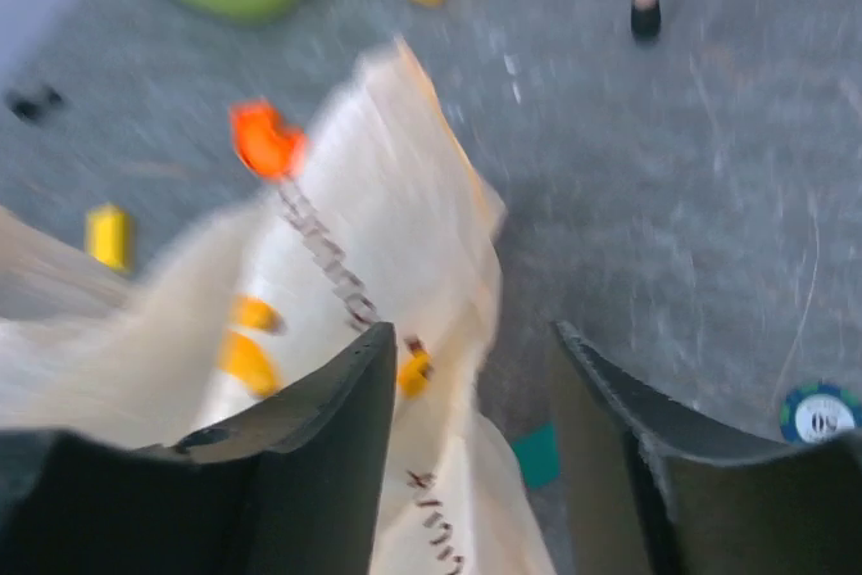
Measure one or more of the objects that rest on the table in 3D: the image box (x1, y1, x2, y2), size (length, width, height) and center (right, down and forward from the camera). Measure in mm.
1. black plastic part: [631, 0, 662, 44]; [16, 14, 22]; [143, -174, 352] mm
2. orange plastic object: [230, 100, 307, 182]; [100, 46, 18]; [-130, -116, 434] mm

